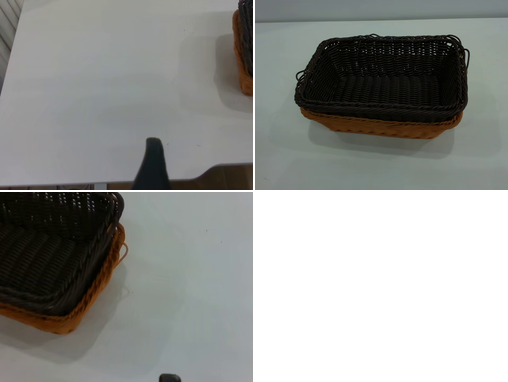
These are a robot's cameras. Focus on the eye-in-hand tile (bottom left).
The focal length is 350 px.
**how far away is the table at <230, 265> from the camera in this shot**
60.5 centimeters or so.

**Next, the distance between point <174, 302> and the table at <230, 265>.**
My estimate is 12.8 centimeters.

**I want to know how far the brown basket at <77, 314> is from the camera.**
I'd estimate 43.2 centimeters.

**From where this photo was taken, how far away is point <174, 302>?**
The depth is 55.8 centimeters.

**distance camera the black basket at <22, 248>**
Depth: 55.9 centimeters.

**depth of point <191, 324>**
The camera is 53.7 centimeters from point <191, 324>.

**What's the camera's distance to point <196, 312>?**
The depth is 54.9 centimeters.

